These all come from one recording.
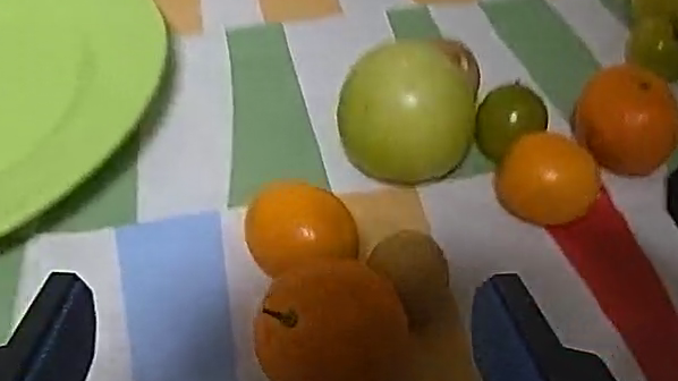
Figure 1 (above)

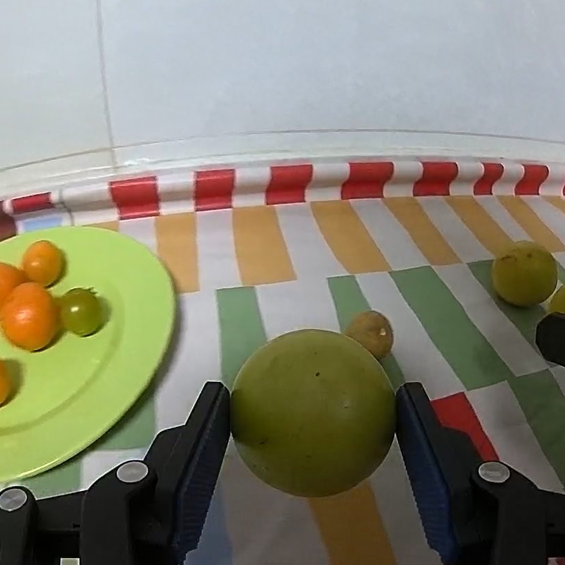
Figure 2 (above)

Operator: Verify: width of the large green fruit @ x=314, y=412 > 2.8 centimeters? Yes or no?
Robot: Yes
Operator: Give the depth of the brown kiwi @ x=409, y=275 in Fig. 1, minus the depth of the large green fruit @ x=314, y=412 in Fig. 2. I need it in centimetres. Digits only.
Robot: 9.5
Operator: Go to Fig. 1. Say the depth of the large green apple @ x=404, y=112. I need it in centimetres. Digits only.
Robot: 22.7
